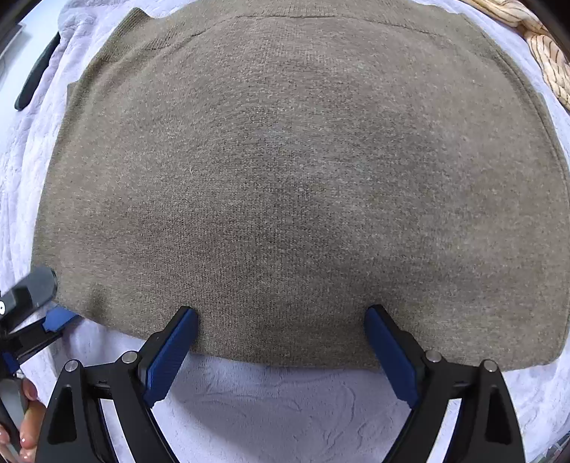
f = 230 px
the sweater at pixel x=304, y=179 depth ... 102 mm
depth reading for point x=440, y=251 ... 92 mm
camera range to point x=154, y=144 ... 115 mm
